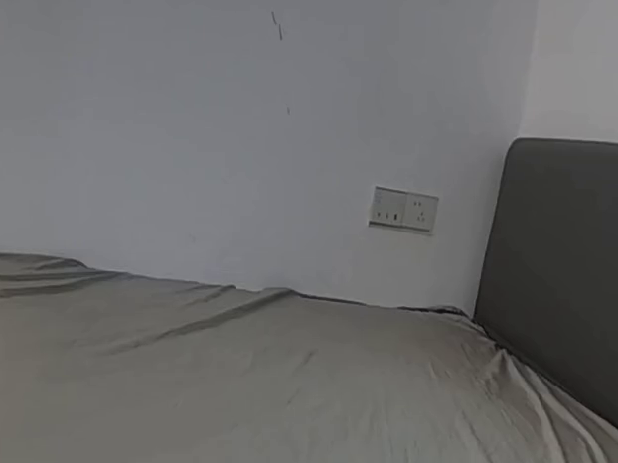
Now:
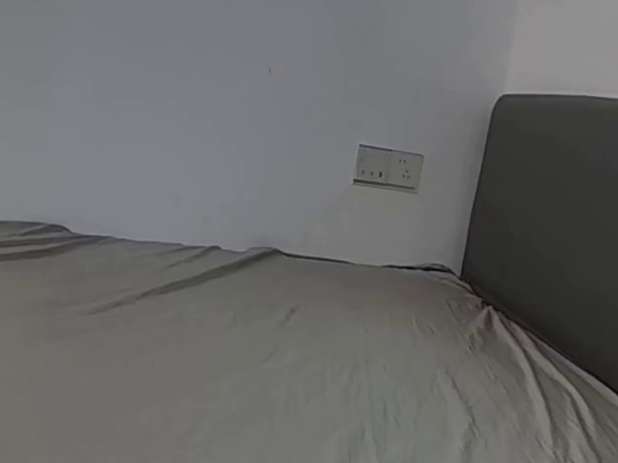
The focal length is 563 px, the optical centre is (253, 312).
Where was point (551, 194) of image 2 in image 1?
[566, 239]
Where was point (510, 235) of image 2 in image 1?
[524, 279]
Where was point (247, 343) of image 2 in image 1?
[268, 387]
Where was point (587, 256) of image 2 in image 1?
[602, 302]
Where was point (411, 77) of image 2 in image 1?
[428, 120]
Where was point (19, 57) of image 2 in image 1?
[39, 89]
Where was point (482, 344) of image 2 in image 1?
[497, 389]
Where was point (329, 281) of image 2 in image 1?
[344, 323]
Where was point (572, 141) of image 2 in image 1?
[588, 187]
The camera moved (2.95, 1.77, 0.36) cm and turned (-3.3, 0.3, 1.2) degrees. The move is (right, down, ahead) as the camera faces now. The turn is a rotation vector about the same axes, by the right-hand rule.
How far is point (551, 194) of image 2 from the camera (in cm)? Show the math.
Match in image 1: (566, 239)
Lens distortion: too large to triangulate
Depth: about 104.8 cm
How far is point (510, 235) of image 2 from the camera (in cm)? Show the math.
Match in image 1: (524, 279)
Lens distortion: too large to triangulate
Depth: about 120.3 cm
